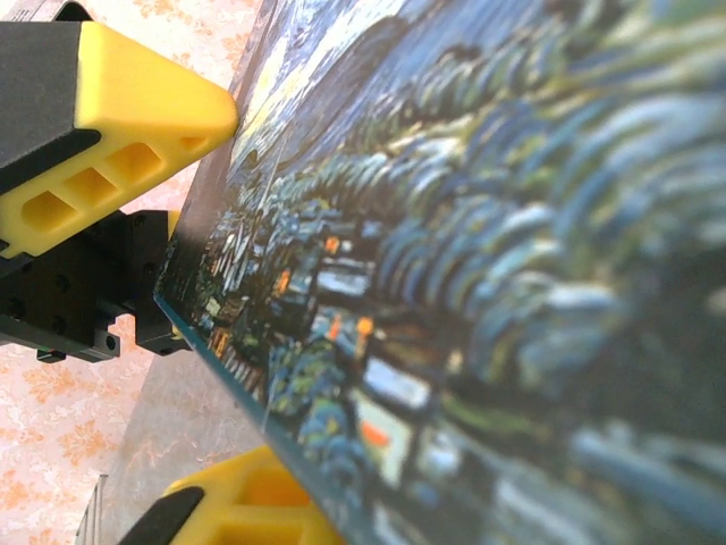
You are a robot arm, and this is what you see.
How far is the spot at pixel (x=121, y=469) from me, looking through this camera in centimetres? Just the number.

47.6

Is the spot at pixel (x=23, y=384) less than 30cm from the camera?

No

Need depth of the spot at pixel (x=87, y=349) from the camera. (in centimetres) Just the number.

15.7

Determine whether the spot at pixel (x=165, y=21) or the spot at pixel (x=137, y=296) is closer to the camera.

spot at pixel (x=137, y=296)

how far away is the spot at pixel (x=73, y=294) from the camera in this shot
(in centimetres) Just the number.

15.2

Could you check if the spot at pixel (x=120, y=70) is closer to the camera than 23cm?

Yes

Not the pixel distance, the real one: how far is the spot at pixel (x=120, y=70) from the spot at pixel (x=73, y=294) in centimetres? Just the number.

8.8

